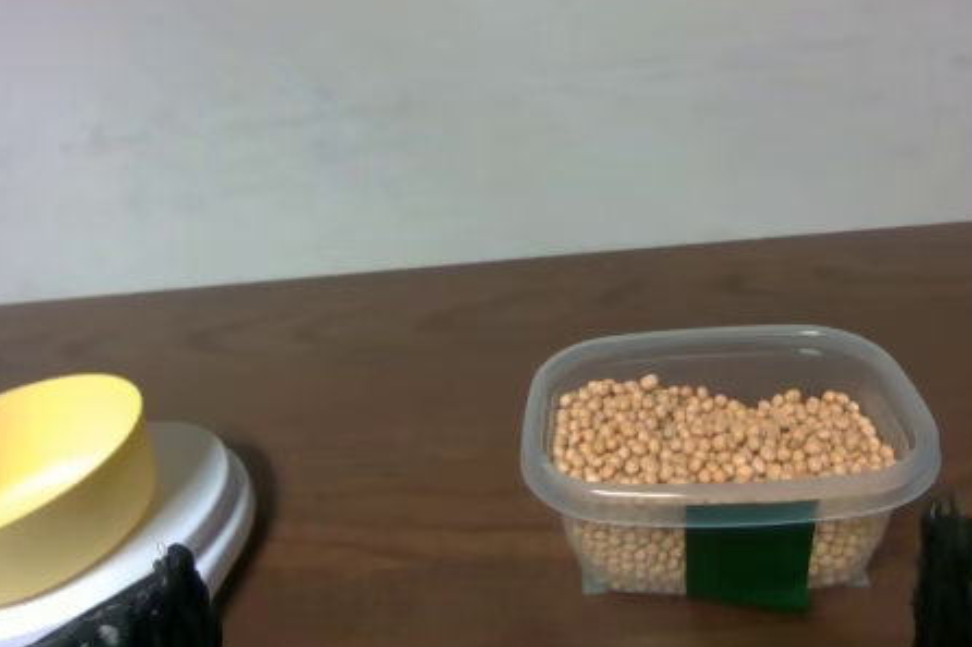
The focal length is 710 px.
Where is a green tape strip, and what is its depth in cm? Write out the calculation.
Pixel: (748, 560)
Edge pixels: (687, 550), (808, 557)
Apparent span = √((808 − 687)² + (557 − 550)²) = 121 px
Actual span ≈ 4.6 cm
Depth = focal length × actual span ÷ apparent span = 710 × 4.6 ÷ 121 = 27.0 cm
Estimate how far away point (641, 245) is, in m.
0.610
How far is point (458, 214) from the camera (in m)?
0.607
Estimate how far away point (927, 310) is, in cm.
46.8
